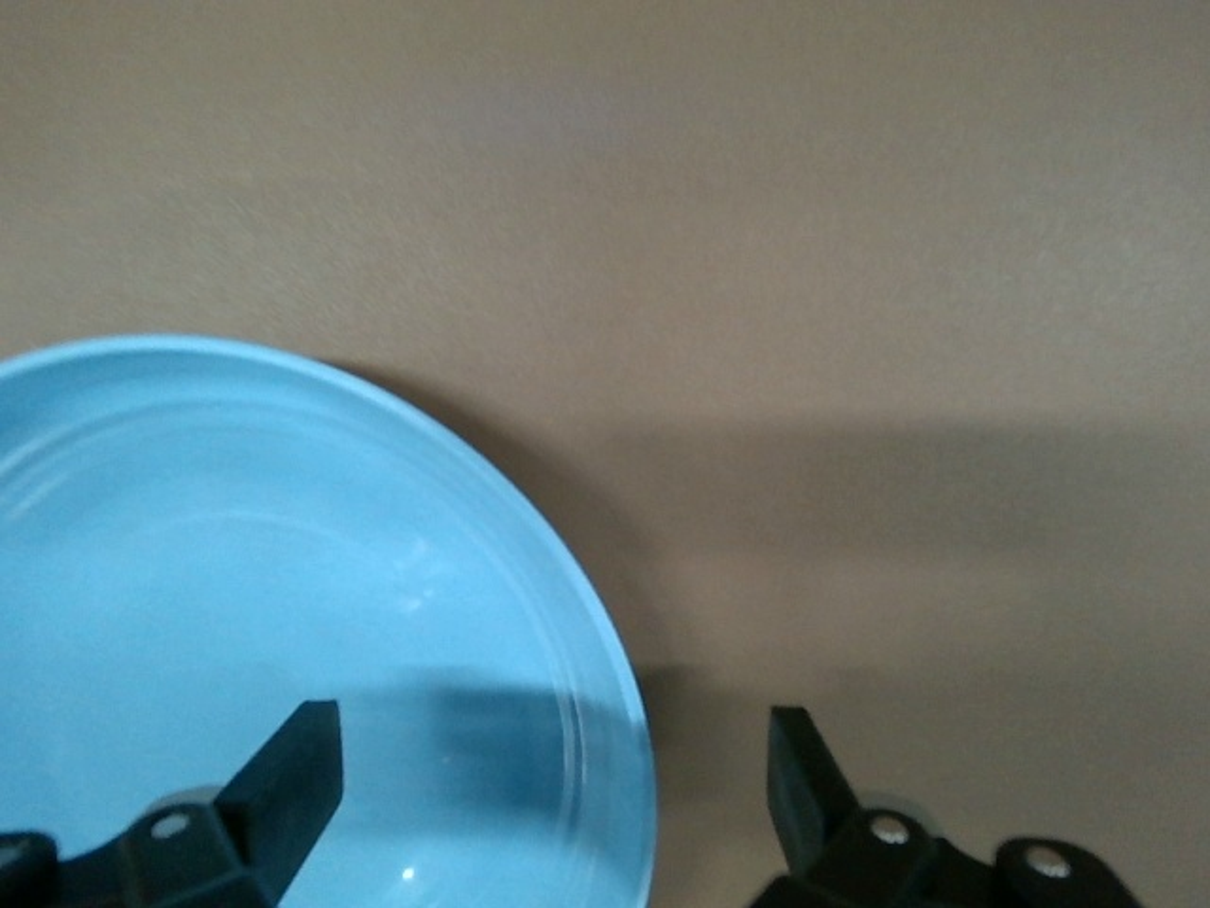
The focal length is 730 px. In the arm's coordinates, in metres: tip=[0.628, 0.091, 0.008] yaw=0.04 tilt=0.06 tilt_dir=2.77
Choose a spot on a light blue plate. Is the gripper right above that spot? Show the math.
Light blue plate: pixel (241, 534)
Where the gripper would land: (565, 706)
Gap right in the image ≈ -0.078 m
Gap up in the image ≈ 0.041 m
Image right, in the arm's axes = (cos(yaw), sin(yaw)) = (cos(0.04), sin(0.04)) = (0.999, 0.040)
Image up, in the arm's axes = (-sin(yaw), cos(yaw)) = (-0.040, 0.999)
Move = gap right * image right + gap up * image up = -0.078 * (0.999, 0.040) + 0.041 * (-0.040, 0.999) = (-0.080, 0.038) m
Target = tip + move = (0.628, 0.091) + (-0.080, 0.038) = (0.548, 0.129) m
Length of the move = sqrt((-0.080)^2 + 0.038^2) = 0.089 m
Lined up (within 0.02 m)? 0.089 >= 0.02, so no
